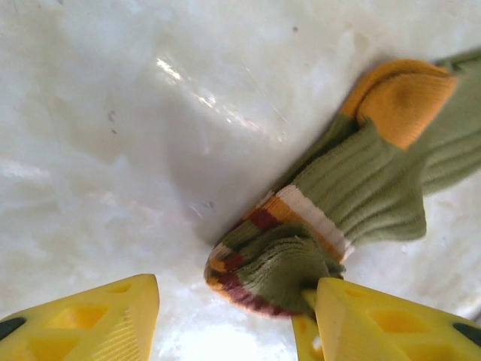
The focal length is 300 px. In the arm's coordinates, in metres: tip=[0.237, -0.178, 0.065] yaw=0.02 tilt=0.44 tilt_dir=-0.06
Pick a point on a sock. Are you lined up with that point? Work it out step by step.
Sock: pixel (401, 141)
Going straight down, the gripper lands at: (188, 207)
Offset right in the picture ≈ 0.112 m
Offset up in the picture ≈ 0.022 m
Picture right, in the arm's axes = (cos(yaw), sin(yaw)) = (cos(0.02), sin(0.02)) = (1.000, 0.020)
Picture up, in the arm's axes = (-sin(yaw), cos(yaw)) = (-0.020, 1.000)
Move = offset right × picture right + offset up × picture up = 0.112 × (1.000, 0.020) + 0.022 × (-0.020, 1.000) = (0.112, 0.024) m
New position = tip + move = (0.237, -0.178) + (0.112, 0.024) = (0.349, -0.154) m
Distance to move = √(0.112² + 0.024²) = 0.115 m
Lined up (within 0.02 m)? 0.115 ≥ 0.02, so no
